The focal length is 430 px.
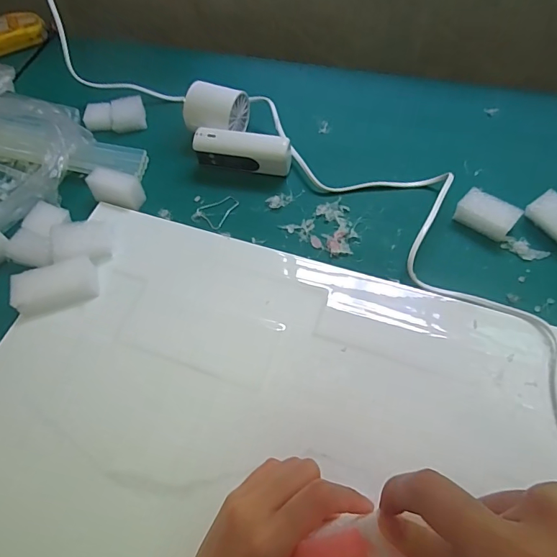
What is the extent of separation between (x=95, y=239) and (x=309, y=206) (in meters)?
0.204

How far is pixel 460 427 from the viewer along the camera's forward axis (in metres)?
0.309

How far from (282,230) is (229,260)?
2.36 inches

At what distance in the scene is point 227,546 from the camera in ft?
0.711

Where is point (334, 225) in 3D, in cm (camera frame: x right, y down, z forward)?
(5.3, -5.1, 41.5)

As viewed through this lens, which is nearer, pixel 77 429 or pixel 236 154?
pixel 77 429

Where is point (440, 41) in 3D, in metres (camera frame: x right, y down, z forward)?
(0.229, -0.334, 0.613)

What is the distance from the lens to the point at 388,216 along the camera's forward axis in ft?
1.383

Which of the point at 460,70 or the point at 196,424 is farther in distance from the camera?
the point at 460,70

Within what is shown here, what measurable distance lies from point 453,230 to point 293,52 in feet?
1.460

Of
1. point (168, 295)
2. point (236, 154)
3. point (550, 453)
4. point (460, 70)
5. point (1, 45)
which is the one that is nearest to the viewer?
point (550, 453)

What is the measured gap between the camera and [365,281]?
0.381 metres

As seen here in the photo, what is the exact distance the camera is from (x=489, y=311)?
35.4 centimetres

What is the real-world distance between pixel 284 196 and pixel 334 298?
12.8 cm

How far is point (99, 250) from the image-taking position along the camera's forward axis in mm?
396

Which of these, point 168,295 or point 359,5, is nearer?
point 168,295

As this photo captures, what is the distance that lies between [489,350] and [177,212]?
1.010ft

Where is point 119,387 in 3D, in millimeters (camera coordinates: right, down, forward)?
(-124, 85, 340)

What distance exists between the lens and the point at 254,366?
1.120ft

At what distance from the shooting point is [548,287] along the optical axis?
1.221ft

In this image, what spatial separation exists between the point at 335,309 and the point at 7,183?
1.245 ft

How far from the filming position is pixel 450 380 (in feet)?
1.075

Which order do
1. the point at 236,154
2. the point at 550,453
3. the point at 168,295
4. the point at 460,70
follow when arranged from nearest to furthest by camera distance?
1. the point at 550,453
2. the point at 168,295
3. the point at 236,154
4. the point at 460,70
